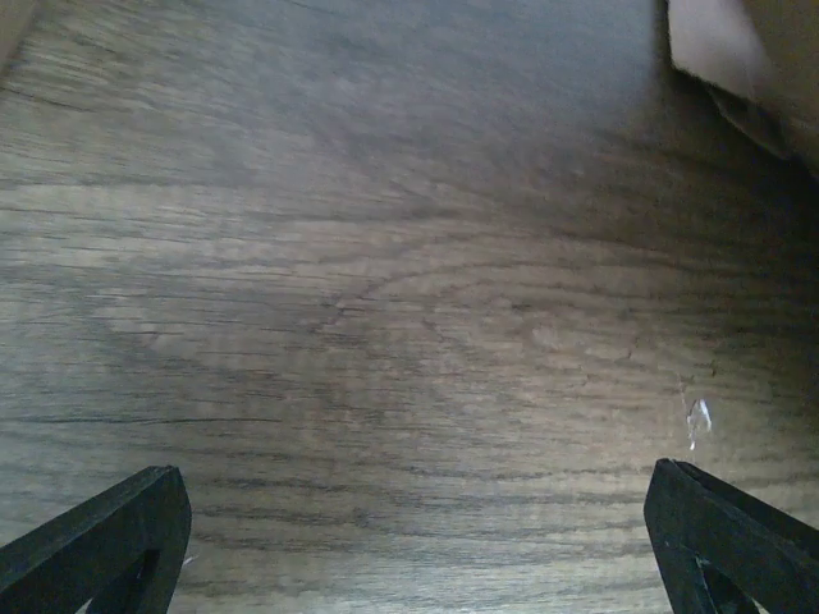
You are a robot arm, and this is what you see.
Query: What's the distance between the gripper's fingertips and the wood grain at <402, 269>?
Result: 11.4 centimetres
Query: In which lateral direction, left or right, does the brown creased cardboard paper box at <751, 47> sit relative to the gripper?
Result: right
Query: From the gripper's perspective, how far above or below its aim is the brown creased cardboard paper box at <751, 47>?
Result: up by 9.1 centimetres
